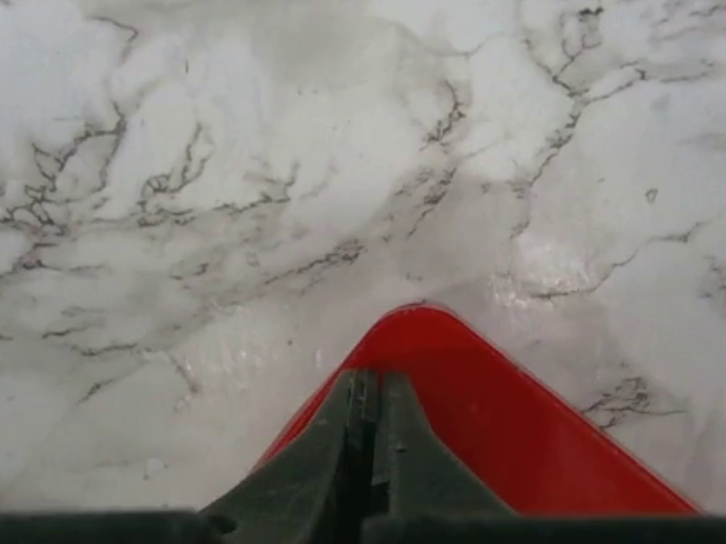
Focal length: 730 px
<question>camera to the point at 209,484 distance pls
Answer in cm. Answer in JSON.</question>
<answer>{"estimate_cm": 22.3}</answer>
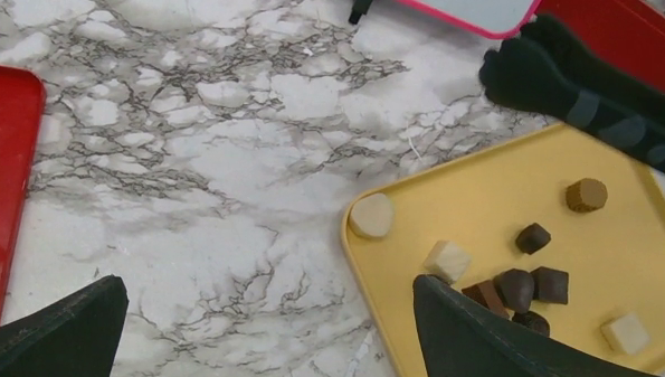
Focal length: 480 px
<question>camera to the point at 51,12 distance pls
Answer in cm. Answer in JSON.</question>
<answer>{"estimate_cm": 35.6}</answer>
